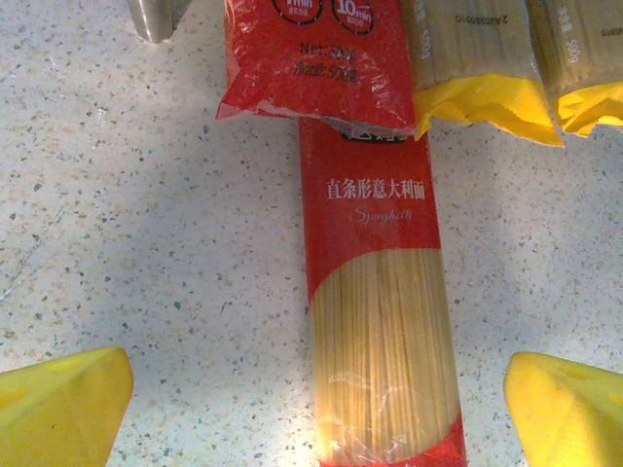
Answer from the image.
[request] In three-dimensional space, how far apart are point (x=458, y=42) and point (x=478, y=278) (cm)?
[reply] 15.5 centimeters
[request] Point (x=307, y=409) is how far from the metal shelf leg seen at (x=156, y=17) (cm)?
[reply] 23.9 centimeters
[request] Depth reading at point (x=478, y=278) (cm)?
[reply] 26.0 centimeters
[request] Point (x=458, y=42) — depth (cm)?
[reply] 17.2 centimeters
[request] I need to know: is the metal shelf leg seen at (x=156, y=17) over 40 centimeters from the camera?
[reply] No
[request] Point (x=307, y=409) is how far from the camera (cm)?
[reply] 21.5 centimeters
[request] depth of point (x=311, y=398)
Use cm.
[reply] 21.7 centimeters
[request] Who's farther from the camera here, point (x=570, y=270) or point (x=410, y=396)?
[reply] Point (x=570, y=270)
